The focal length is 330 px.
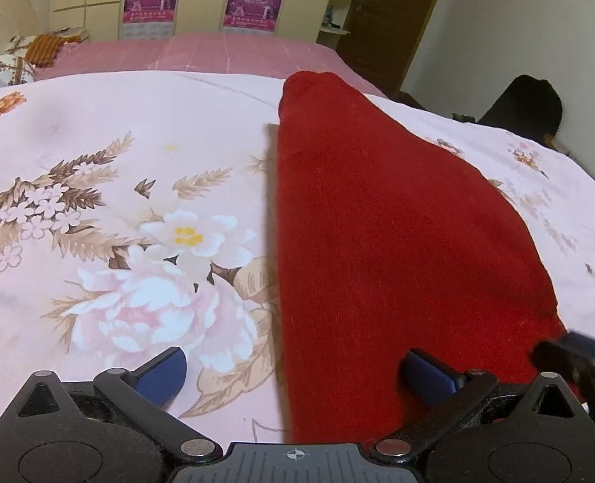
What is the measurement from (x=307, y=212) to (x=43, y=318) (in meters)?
0.154

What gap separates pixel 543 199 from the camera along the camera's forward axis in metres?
0.418

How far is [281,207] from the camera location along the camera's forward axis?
0.179 m

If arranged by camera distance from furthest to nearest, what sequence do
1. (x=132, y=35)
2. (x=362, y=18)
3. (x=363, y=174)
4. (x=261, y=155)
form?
(x=362, y=18) > (x=132, y=35) > (x=261, y=155) > (x=363, y=174)

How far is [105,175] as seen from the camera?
0.229 m

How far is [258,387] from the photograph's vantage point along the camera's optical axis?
14.5 centimetres

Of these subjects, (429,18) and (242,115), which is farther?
(429,18)

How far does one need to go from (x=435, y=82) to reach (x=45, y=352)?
3627 mm

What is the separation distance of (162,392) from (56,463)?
0.231ft

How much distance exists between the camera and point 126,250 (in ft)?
0.605

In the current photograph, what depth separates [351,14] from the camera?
2584mm

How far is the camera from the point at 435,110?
9.776 feet

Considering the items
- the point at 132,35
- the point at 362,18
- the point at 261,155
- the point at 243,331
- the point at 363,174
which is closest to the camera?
the point at 243,331

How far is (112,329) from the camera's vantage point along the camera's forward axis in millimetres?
146

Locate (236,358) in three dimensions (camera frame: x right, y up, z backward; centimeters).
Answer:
(-3.0, -5.7, -15.3)

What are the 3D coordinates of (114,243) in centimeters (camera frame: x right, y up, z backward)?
(-11.3, 0.1, -18.5)

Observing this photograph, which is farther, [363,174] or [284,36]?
[284,36]

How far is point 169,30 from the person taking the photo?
78.48 inches

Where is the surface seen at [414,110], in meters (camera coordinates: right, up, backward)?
(0.195, 0.224, -0.506)

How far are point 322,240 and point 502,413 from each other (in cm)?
10.8

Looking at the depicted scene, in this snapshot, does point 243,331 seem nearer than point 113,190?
Yes

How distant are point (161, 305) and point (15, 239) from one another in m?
0.124

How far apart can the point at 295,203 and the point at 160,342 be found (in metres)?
0.099
